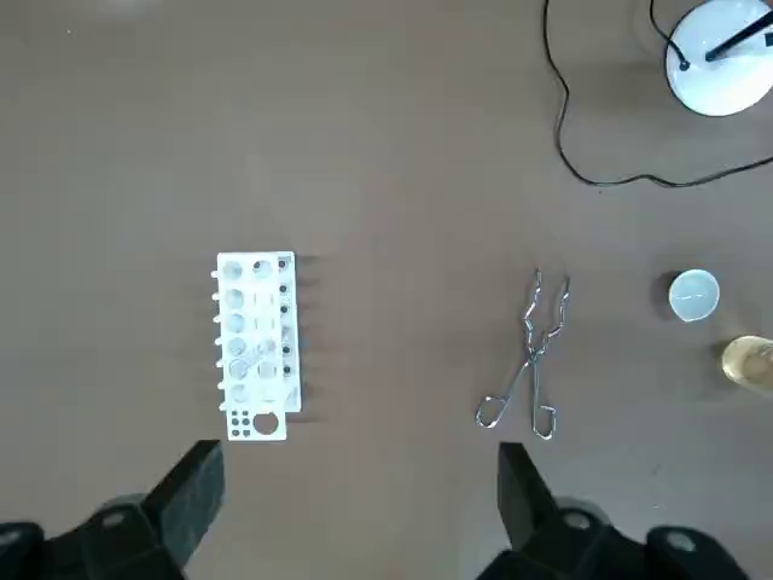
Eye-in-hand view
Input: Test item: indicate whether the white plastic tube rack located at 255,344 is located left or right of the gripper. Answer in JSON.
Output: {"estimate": "left"}
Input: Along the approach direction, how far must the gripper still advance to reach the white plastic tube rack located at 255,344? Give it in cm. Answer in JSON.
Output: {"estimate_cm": 39}
